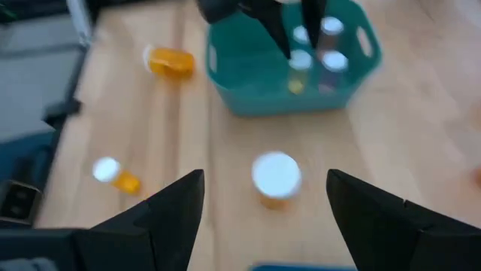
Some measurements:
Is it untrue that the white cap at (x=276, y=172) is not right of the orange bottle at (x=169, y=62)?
yes
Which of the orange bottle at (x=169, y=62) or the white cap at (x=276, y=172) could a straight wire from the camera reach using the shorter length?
the white cap
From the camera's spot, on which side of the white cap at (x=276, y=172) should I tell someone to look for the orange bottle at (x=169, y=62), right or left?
left
